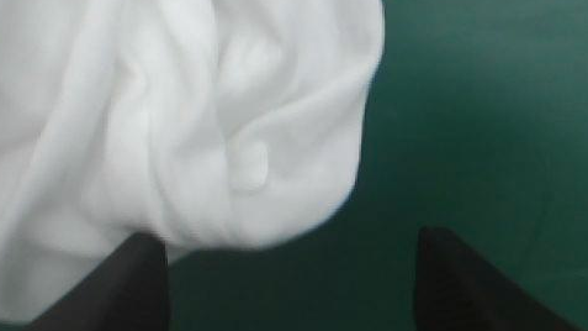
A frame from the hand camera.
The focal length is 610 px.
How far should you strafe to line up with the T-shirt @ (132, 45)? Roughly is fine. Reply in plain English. Something like 0.03 metres left.
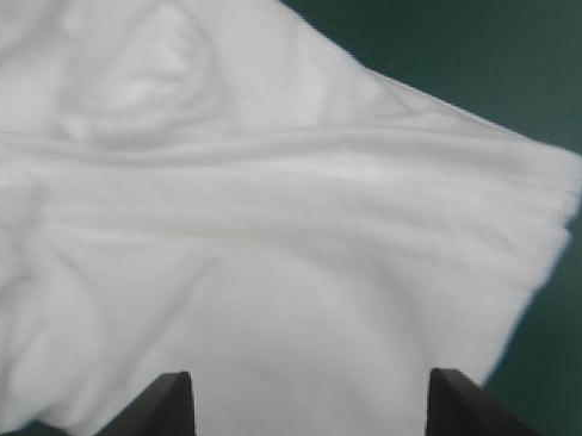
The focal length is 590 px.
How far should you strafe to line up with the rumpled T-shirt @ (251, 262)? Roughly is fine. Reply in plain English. Something like 0.02 metres left.
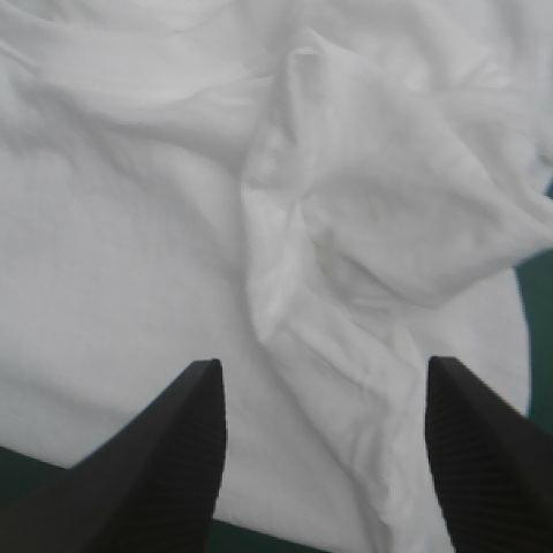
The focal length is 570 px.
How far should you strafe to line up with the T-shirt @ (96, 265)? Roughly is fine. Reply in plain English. Something like 0.10 metres left.
